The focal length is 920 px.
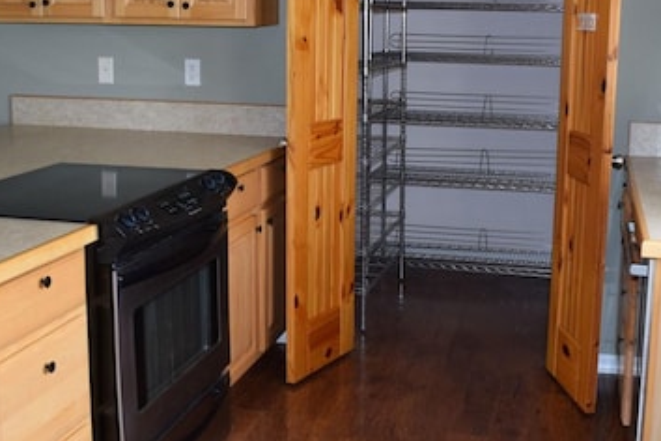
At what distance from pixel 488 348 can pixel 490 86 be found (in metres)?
1.77

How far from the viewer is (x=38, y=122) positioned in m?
4.10

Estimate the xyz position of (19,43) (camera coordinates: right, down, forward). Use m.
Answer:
(-1.37, -0.78, 4.10)

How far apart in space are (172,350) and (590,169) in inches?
59.6

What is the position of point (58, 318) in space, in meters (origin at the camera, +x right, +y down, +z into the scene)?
(-0.63, 0.23, 2.21)

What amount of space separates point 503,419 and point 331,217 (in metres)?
0.99

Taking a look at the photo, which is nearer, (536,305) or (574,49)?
(574,49)

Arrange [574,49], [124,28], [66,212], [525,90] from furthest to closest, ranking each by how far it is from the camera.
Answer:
[525,90] → [124,28] → [574,49] → [66,212]

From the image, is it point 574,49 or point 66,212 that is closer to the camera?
point 66,212

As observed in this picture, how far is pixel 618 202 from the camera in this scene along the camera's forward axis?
354 cm

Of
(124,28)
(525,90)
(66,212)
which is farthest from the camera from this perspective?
(525,90)

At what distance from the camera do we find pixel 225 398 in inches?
121

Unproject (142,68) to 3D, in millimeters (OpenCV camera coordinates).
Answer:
(-800, -653, 3950)

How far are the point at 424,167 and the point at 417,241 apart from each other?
44 cm

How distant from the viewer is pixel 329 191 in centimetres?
355

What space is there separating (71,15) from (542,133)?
269 cm

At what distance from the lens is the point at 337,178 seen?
358cm

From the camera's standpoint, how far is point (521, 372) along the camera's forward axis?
3649 millimetres

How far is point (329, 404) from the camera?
11.1 ft

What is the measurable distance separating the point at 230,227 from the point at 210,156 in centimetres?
29

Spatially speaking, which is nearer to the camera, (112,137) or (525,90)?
(112,137)

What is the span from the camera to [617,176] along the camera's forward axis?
360cm

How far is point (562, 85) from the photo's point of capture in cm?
338
